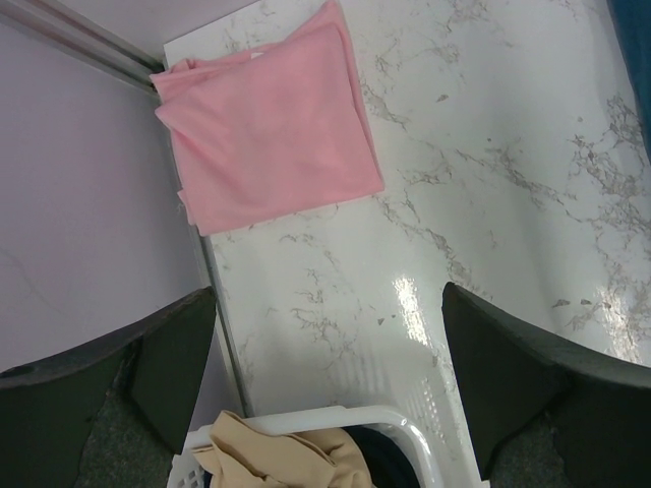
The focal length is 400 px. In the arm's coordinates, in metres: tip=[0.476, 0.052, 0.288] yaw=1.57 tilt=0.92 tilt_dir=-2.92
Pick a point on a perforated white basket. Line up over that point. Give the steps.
Perforated white basket: at (385, 419)
Spot straight below the gripper: (405, 265)
Error right in the image ≈ -0.005 m
Error up in the image ≈ -0.117 m
Image right, in the arm's axes = (cos(yaw), sin(yaw)) = (cos(1.57), sin(1.57)) = (0.001, 1.000)
Image up, in the arm's axes = (-sin(yaw), cos(yaw)) = (-1.000, 0.001)
Move = error right * image right + error up * image up = -0.005 * (0.001, 1.000) + (-0.117) * (-1.000, 0.001) = (0.117, -0.005) m
Goal = tip + move = (0.476, 0.052) + (0.117, -0.005) = (0.593, 0.047) m
Length of the move = sqrt(0.117^2 + (-0.005)^2) = 0.117 m
Lined up before moving (within 0.02 m)? 0.117 >= 0.02, so no
